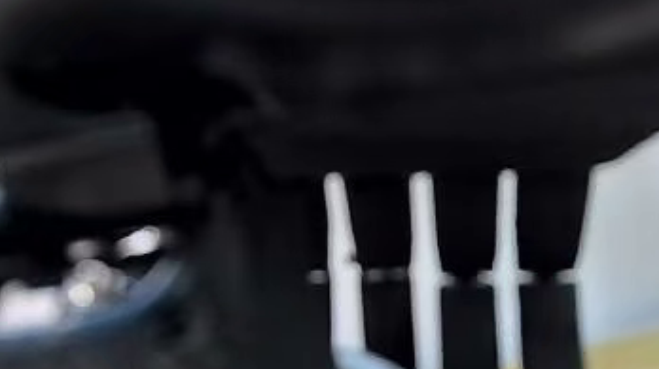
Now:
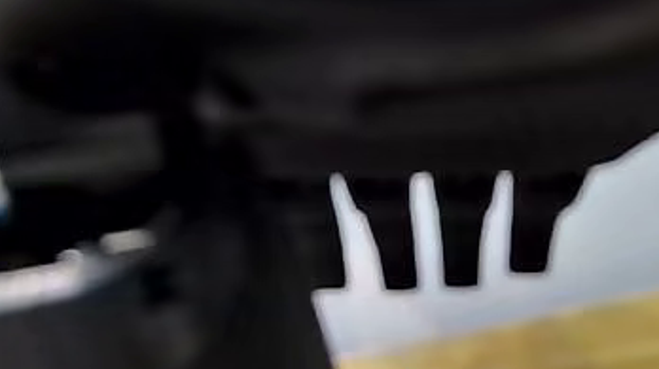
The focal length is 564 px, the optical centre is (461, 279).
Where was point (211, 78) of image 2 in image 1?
on the gripper
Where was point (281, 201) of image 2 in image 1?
on the gripper
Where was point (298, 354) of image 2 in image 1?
on the gripper
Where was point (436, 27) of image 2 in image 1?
on the gripper
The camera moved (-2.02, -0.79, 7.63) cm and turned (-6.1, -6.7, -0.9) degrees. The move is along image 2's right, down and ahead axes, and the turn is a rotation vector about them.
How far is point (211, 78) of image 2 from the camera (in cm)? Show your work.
Same point in image 1: it moves with the camera, so can't triangulate
Depth ≈ 5.3 cm
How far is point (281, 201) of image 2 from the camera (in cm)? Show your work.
Same point in image 1: it moves with the camera, so can't triangulate
Depth ≈ 6.7 cm
